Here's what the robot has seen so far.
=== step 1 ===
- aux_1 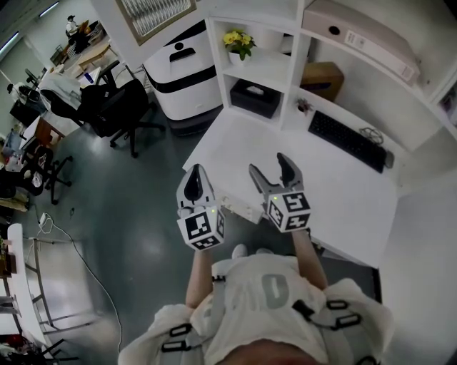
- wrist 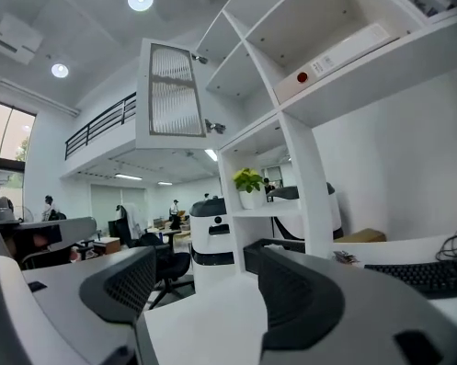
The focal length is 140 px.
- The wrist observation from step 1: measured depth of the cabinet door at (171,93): 0.5 m.
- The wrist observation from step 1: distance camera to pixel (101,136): 2.3 m.
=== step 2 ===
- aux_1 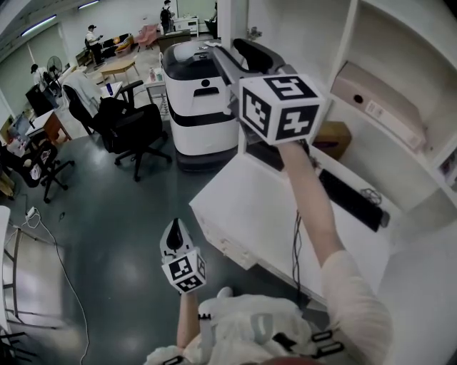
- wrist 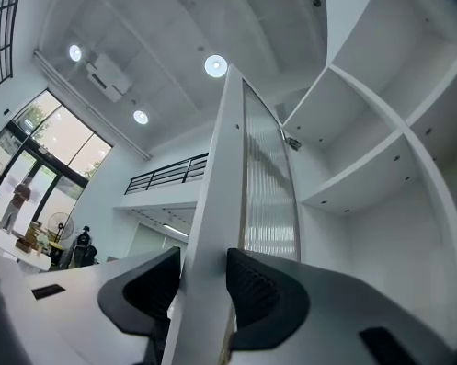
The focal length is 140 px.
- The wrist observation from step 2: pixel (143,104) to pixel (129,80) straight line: 0.9 m.
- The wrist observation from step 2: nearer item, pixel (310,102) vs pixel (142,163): Pixel (310,102).
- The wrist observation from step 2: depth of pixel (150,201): 3.0 m.
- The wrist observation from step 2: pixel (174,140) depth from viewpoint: 4.6 m.
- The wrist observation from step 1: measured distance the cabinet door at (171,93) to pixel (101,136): 3.3 m.
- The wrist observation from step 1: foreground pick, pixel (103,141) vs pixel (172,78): Pixel (172,78).
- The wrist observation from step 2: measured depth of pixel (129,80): 3.0 m.
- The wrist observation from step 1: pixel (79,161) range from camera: 2.4 m.
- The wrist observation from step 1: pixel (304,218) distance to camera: 0.3 m.
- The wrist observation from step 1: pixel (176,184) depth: 6.4 m.
